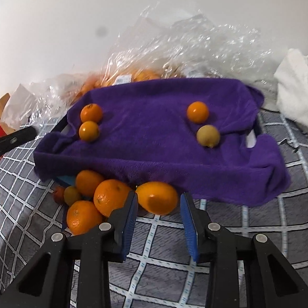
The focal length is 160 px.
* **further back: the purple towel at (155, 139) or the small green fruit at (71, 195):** purple towel
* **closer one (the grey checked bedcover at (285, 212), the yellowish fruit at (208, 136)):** grey checked bedcover
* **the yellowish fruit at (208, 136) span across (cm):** 2.9
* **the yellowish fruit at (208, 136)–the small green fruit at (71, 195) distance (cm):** 17.4
